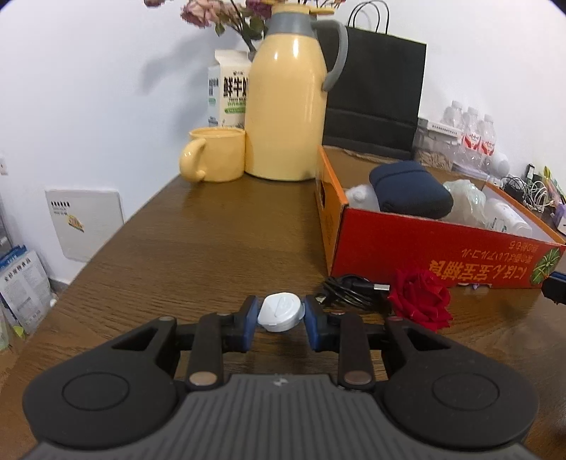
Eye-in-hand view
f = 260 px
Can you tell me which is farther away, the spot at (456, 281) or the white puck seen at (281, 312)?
spot at (456, 281)
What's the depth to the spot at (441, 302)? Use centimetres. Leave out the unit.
16.6
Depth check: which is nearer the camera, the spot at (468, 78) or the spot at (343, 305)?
spot at (343, 305)
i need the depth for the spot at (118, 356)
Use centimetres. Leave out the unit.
6.1
